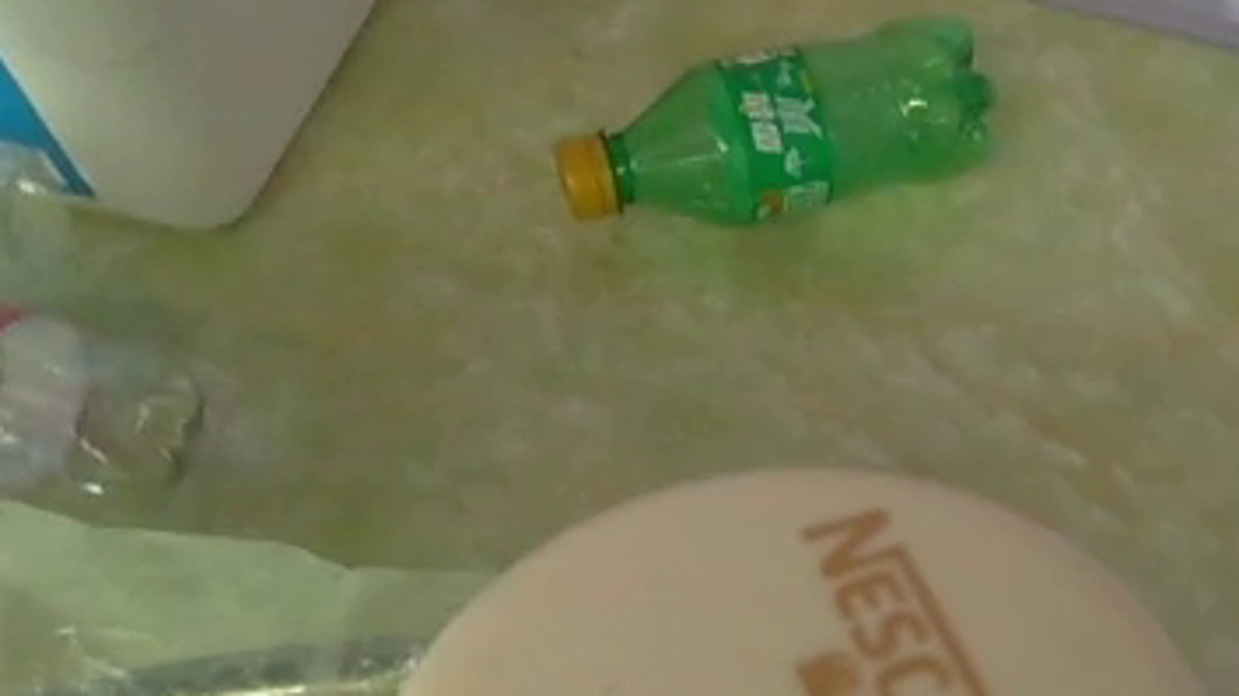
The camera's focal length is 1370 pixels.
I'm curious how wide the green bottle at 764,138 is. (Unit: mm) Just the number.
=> 57
